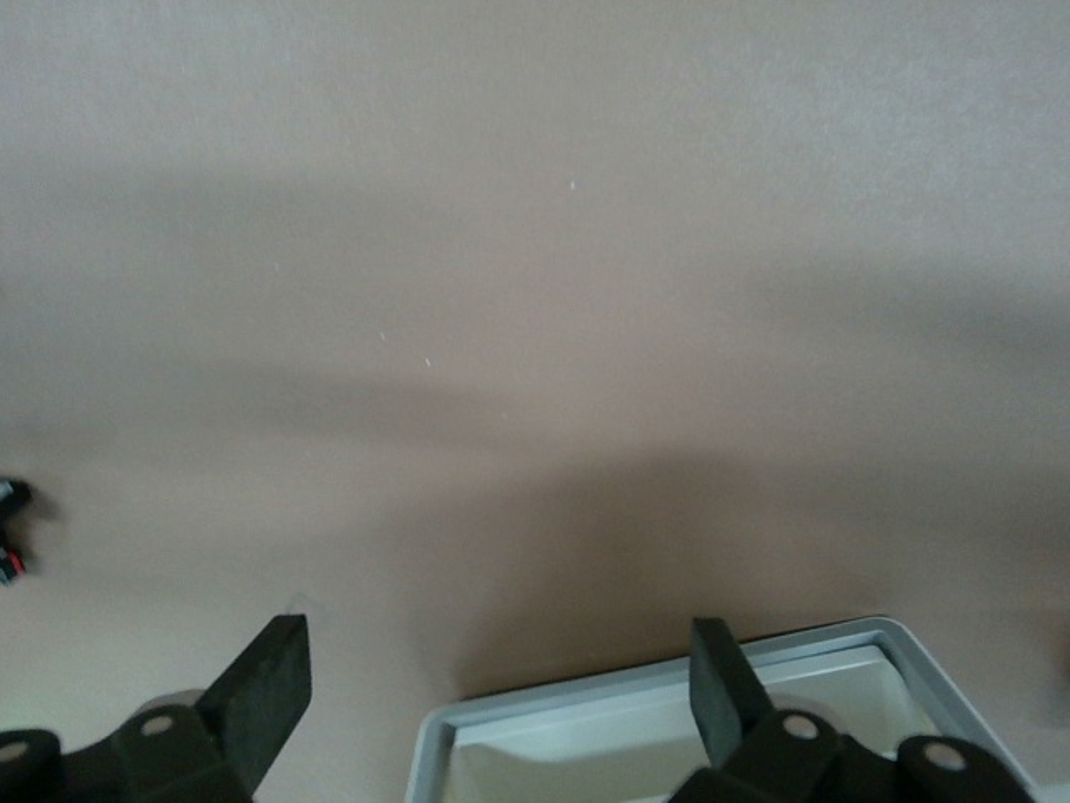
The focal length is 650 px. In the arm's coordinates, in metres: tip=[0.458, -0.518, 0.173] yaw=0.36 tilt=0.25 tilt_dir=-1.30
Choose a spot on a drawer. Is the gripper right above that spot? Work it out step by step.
Drawer: at (671, 713)
Spot straight below the gripper: (527, 414)
Error right in the image ~ 0.079 m
Error up in the image ~ -0.175 m
Image right, in the arm's axes = (cos(yaw), sin(yaw)) = (cos(0.36), sin(0.36)) = (0.936, 0.352)
Image up, in the arm's axes = (-sin(yaw), cos(yaw)) = (-0.352, 0.936)
Move = error right * image right + error up * image up = 0.079 * (0.936, 0.352) + (-0.175) * (-0.352, 0.936) = (0.136, -0.136) m
Target = tip + move = (0.458, -0.518) + (0.136, -0.136) = (0.594, -0.654) m
Length of the move = sqrt(0.136**2 + (-0.136)**2) = 0.192 m
Lined up (within 0.02 m)? 0.192 >= 0.02, so no
